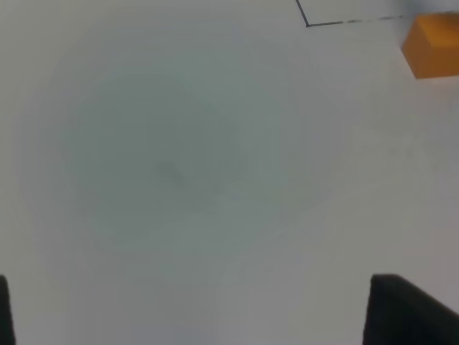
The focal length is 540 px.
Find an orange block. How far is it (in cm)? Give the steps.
Pixel: (430, 49)
Edges: (430, 14), (430, 77)
Apparent size = 77 - 14 = 63 px
Real size ≈ 5.4 cm
Depth = focal length × real size / apparent size = 540 × 5.4 / 63 = 46.3 cm
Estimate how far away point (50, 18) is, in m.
0.530
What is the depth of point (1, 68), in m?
0.491
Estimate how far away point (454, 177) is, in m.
0.423
